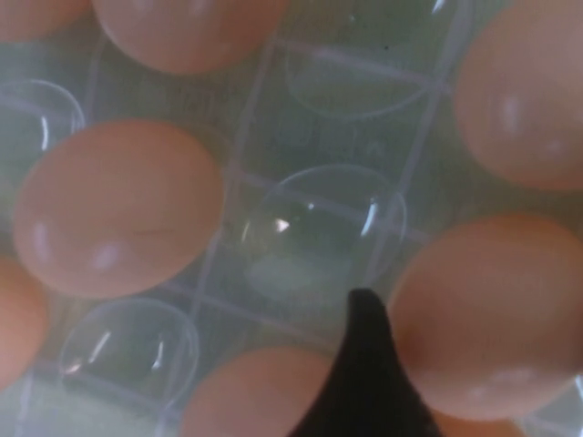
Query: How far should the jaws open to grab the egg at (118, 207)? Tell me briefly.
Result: Approximately 2.1 inches.
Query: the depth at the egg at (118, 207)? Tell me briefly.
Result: Somewhere near 5.0 inches.
